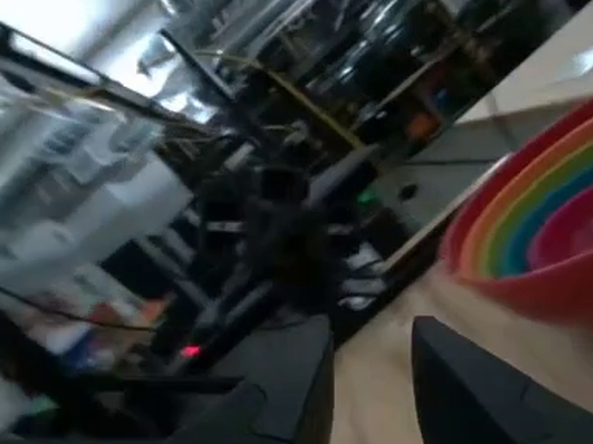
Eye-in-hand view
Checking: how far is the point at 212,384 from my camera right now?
0.73 m
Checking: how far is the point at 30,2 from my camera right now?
3.86 m
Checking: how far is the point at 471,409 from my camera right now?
0.07 m
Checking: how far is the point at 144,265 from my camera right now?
3.82 m
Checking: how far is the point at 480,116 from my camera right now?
1.14 m
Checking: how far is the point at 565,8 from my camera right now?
3.79 m
